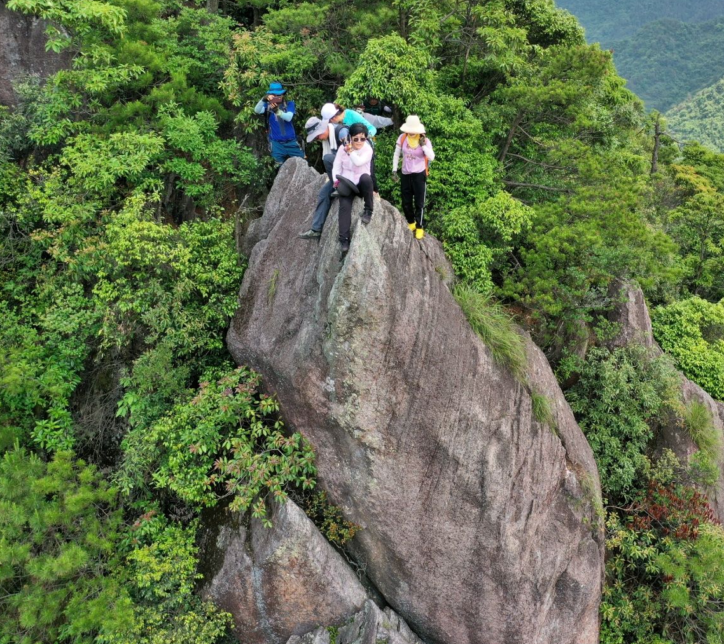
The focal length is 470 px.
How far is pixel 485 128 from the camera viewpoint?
14.0 m

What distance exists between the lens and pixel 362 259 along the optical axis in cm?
888

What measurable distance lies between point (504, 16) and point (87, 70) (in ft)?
37.7

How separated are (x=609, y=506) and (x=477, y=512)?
5.28 meters

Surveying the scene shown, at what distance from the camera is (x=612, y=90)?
49.8 feet

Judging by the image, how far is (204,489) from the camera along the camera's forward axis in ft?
34.5

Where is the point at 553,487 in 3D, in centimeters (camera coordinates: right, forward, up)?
(442, 1091, -380)

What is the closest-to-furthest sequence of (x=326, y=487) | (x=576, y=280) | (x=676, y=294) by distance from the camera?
(x=326, y=487) < (x=576, y=280) < (x=676, y=294)

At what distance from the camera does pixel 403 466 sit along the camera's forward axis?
1007 cm

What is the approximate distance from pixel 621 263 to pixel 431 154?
21.7 ft

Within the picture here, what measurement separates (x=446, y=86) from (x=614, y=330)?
9096mm

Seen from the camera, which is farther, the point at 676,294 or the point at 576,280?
the point at 676,294

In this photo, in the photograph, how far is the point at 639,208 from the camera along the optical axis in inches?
610

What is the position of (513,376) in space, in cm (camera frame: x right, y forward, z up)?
(348, 1076, -122)

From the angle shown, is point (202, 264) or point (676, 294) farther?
point (676, 294)

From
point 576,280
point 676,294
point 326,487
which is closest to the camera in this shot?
point 326,487

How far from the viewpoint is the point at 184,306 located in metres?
11.8

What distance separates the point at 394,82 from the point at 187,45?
7527mm

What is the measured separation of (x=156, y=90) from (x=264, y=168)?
353cm

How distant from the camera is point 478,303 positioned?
1103 centimetres

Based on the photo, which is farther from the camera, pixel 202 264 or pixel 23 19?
pixel 23 19

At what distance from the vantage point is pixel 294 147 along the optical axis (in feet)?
42.3

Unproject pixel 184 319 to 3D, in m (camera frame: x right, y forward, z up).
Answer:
(-4.26, 11.33, 0.08)
